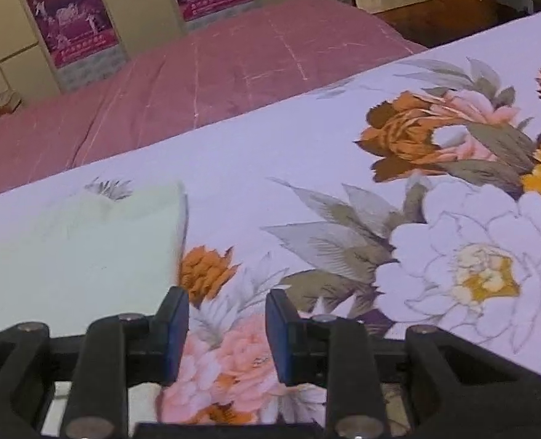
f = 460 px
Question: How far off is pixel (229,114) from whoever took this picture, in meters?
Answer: Approx. 1.052 m

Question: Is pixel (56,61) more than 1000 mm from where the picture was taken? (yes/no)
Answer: Yes

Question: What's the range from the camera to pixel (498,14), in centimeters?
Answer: Approx. 241.8 cm

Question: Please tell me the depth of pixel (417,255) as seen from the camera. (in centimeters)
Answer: Approx. 23.9 cm

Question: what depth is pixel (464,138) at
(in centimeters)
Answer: Approx. 30.3 cm

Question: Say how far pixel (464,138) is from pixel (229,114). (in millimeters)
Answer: Approx. 806 mm

